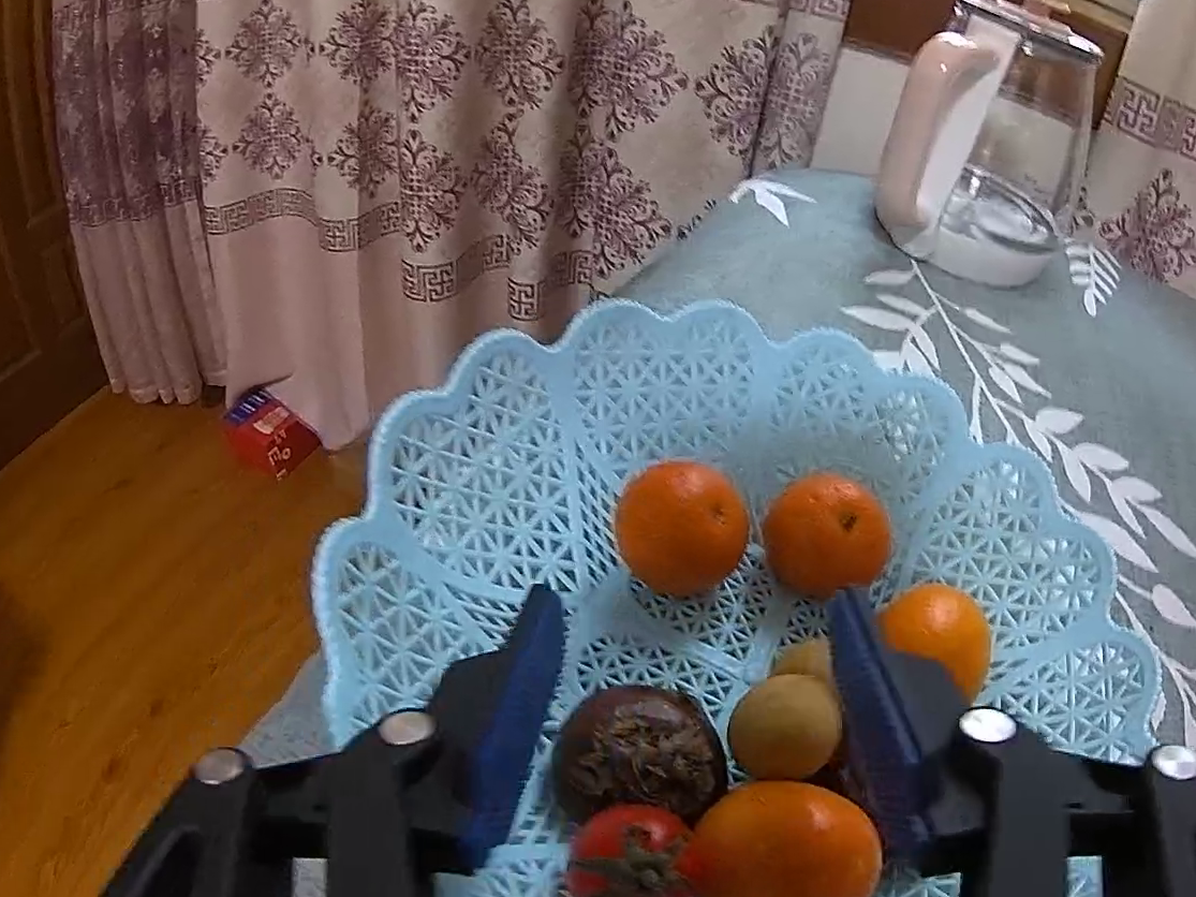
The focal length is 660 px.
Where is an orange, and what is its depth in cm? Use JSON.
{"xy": [683, 525], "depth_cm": 17.7}
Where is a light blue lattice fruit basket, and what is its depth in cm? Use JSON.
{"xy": [498, 475], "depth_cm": 17.9}
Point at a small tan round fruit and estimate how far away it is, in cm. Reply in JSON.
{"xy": [784, 728], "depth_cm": 13.5}
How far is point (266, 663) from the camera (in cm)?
83.0
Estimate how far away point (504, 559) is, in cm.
17.3
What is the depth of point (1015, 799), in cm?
6.1
